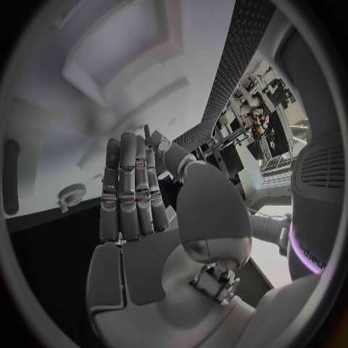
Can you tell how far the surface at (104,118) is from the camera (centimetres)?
7.9 centimetres
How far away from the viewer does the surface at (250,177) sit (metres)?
2.978 metres
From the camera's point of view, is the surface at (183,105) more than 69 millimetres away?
Yep
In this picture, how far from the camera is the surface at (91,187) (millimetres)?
184 millimetres
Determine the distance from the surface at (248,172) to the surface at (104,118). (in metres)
4.171 metres
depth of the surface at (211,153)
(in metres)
1.141 metres
